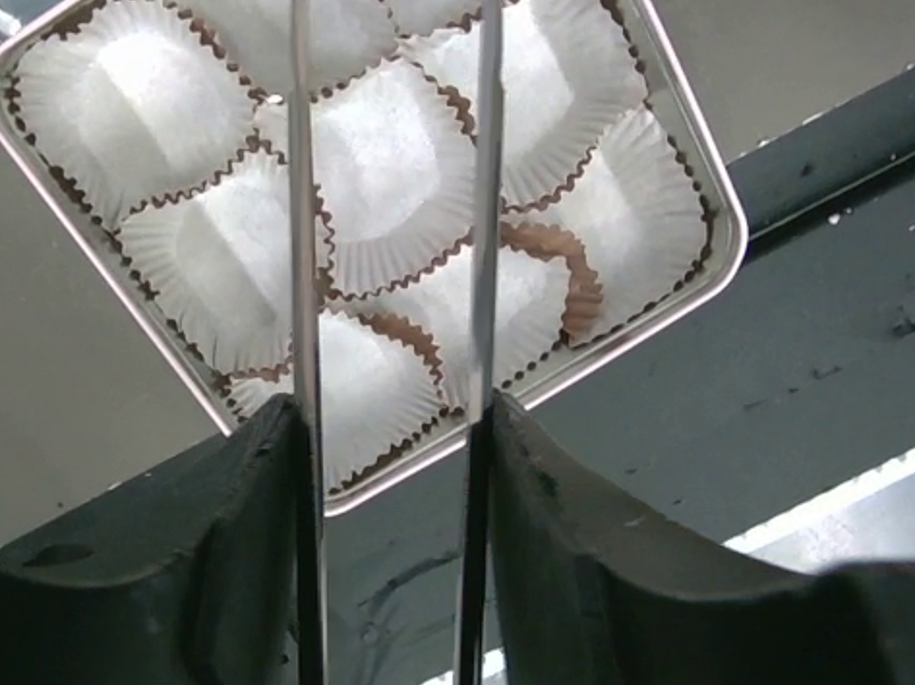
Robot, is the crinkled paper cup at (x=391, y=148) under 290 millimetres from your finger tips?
yes
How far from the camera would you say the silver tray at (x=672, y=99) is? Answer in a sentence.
The photo places the silver tray at a depth of 241 millimetres.
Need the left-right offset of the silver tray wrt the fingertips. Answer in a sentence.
The TCP must translate sideways to align with the silver tray, by 89 millimetres to the right.
